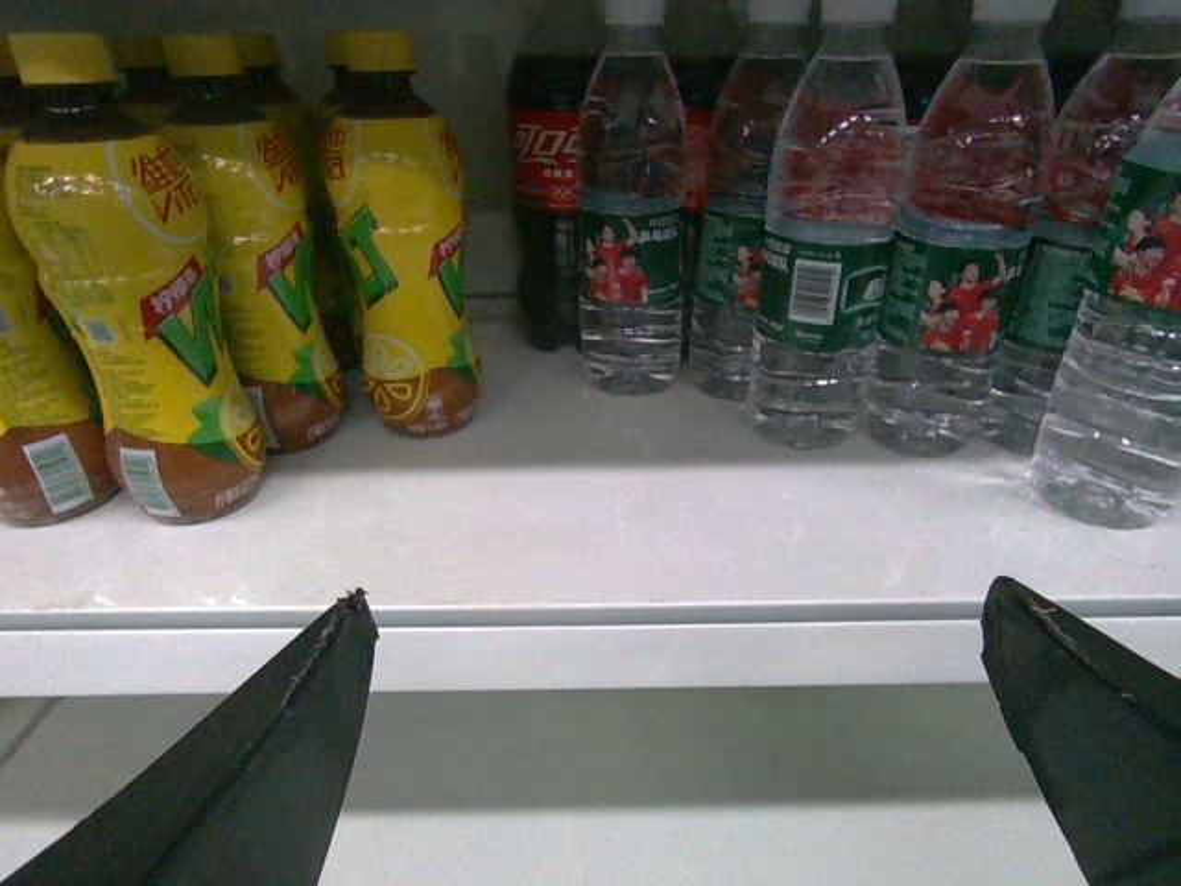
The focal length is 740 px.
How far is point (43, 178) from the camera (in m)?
0.269
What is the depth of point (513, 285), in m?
0.561
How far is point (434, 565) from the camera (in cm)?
32.9
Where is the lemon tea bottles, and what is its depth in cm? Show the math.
Location: (139, 296)
Opposite edges: (50, 302), (207, 239)
Apparent size = sqrt((207 - 50)**2 + (302 - 239)**2) = 169 px
Real size ~ 6.5 cm
Distance = focal length * real size / apparent size = 740 * 6.5 / 169 = 28.5 cm
